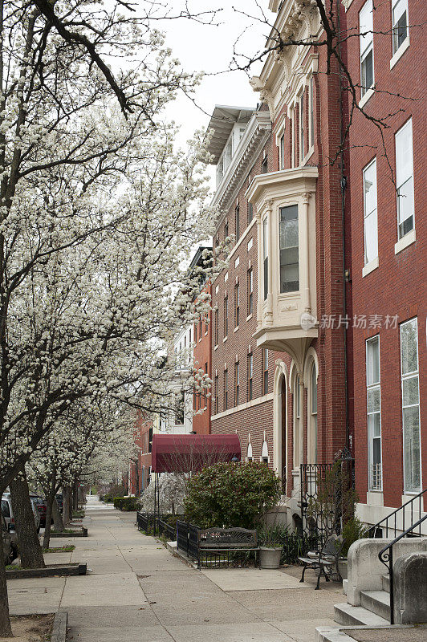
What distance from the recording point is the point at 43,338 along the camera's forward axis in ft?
39.2

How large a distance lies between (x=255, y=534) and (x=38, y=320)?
733 cm

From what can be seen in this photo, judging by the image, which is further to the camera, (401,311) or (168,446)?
(168,446)

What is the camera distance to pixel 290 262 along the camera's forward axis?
64.5ft

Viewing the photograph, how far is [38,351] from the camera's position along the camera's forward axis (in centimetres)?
1203

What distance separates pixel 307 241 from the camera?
19297 mm

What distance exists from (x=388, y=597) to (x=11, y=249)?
7399 mm

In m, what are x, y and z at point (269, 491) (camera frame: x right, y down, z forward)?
(1.36, 4.16, 18.47)

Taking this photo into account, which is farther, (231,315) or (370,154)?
(231,315)

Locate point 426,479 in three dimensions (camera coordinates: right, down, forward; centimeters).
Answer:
(339, 252, 1205)

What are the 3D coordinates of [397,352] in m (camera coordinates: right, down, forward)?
(3.33, 0.57, 13.69)

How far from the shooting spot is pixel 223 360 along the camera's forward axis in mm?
34531

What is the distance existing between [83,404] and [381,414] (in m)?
6.02

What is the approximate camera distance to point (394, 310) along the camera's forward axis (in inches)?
549

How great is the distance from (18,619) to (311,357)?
1092cm

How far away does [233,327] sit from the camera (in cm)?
3222

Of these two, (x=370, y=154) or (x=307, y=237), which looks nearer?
(x=370, y=154)

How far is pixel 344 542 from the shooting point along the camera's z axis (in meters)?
14.2

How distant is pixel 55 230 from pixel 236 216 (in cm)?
2087

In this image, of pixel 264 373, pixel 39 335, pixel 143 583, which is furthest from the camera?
pixel 264 373

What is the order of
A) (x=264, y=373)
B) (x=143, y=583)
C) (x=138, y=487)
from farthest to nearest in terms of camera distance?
(x=138, y=487), (x=264, y=373), (x=143, y=583)

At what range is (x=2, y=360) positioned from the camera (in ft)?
37.1

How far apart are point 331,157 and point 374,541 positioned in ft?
33.9
